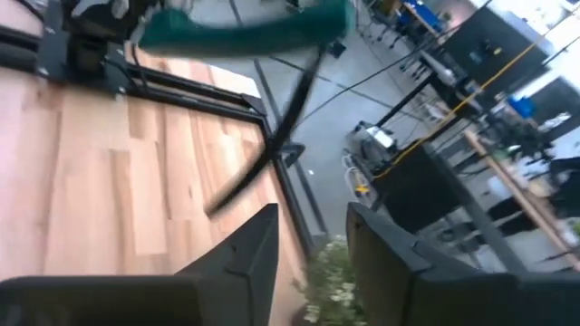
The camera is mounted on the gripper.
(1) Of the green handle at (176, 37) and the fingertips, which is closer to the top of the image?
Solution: The green handle at (176, 37) is closer to the top edge than the fingertips.
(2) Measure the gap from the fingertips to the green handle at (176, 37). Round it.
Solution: Distance from the claw tips to the green handle at (176, 37) is estimated at 4 inches.
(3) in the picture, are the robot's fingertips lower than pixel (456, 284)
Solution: No.
